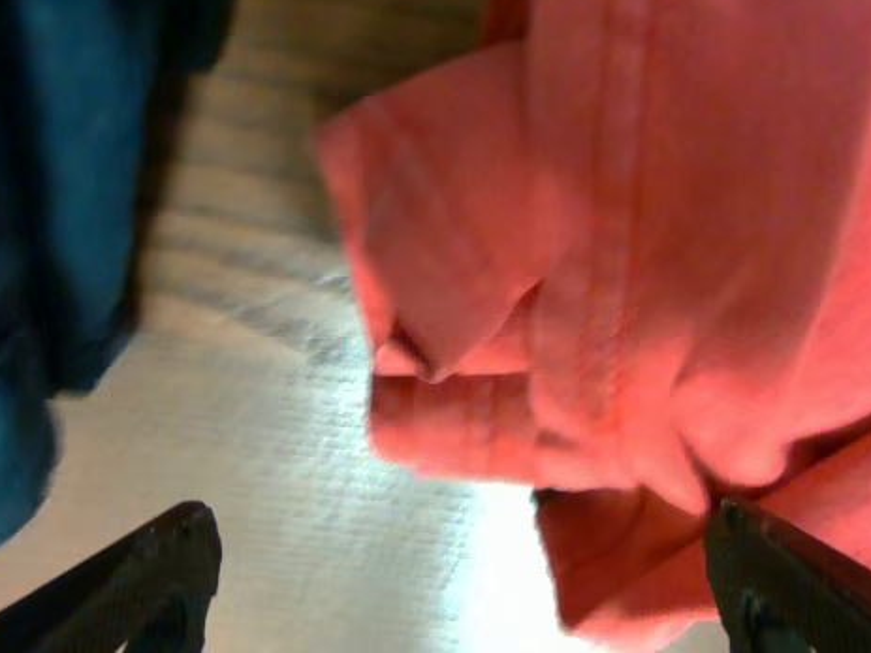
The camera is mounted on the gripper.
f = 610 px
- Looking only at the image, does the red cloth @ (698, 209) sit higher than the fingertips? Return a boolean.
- True.
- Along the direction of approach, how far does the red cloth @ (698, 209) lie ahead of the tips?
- 2.6 centimetres more.
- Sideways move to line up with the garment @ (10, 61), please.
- Roughly 6.9 centimetres left.
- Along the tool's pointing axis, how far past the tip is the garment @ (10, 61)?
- Approximately 3.0 centimetres.
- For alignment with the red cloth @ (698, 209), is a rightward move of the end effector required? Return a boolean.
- true
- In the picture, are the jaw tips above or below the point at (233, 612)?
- In the picture, the jaw tips are above the point at (233, 612).
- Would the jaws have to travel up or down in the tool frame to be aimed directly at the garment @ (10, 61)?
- It's up.
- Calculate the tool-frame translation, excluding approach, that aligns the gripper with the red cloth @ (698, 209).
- You'd move 3.9 centimetres right and 4.4 centimetres up.
